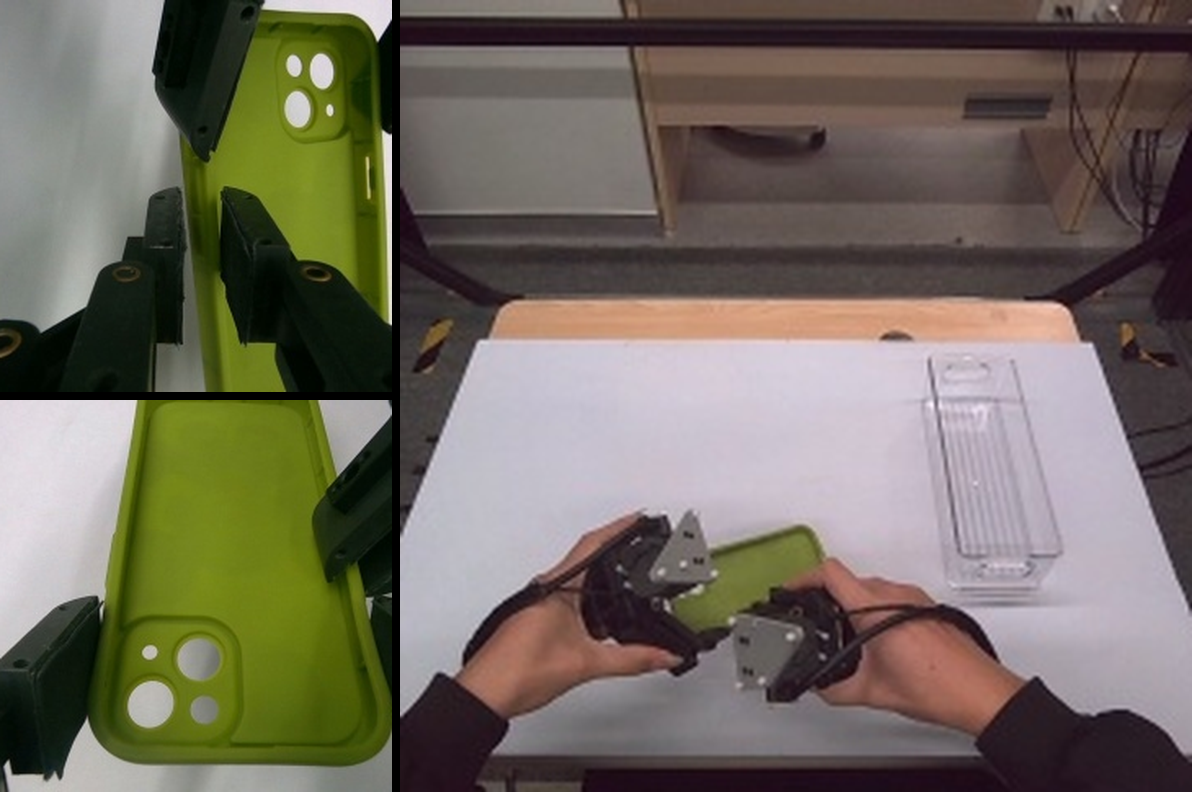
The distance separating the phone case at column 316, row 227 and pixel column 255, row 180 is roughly 0.031 m.
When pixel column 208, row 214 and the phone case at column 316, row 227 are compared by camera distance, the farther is the phone case at column 316, row 227.
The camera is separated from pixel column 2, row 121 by 0.138 m.
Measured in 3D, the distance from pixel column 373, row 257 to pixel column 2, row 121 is 0.153 m.
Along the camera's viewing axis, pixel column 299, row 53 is 0.122 m out.
